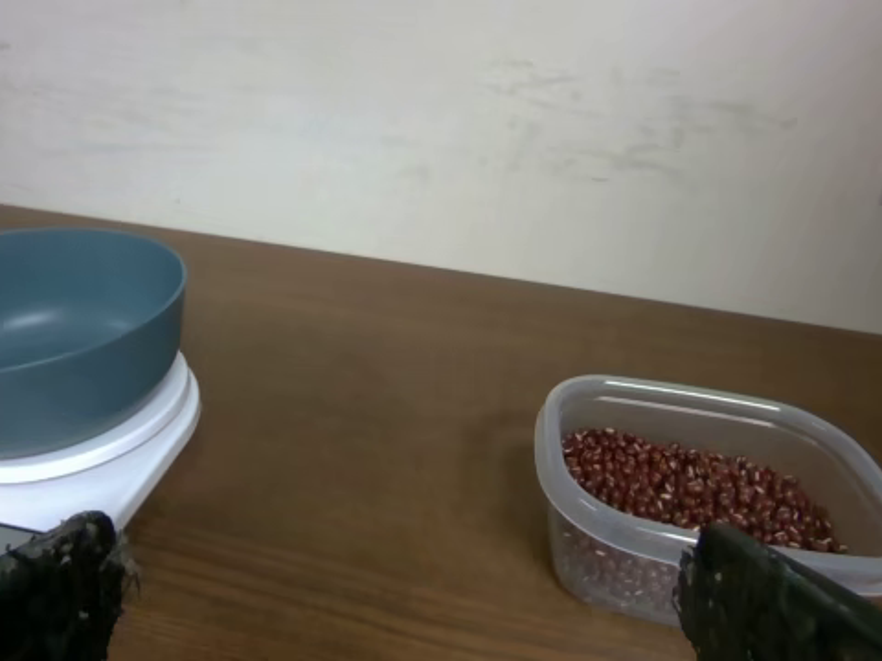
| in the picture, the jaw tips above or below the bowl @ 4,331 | Below. |
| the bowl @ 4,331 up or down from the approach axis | Down. |
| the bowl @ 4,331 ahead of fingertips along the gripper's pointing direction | 263 mm. |
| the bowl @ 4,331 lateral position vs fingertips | Left by 256 mm. |
